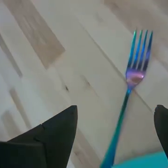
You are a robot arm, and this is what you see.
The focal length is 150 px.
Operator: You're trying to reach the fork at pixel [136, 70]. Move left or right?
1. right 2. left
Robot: 1
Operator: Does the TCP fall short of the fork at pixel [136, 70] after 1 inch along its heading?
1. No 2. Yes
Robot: 2
